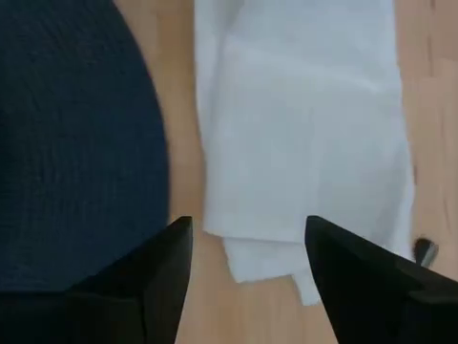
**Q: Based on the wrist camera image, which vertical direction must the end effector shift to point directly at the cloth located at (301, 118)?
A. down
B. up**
B

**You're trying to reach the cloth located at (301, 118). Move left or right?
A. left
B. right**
B

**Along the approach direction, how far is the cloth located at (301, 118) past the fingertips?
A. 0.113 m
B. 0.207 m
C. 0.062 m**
A

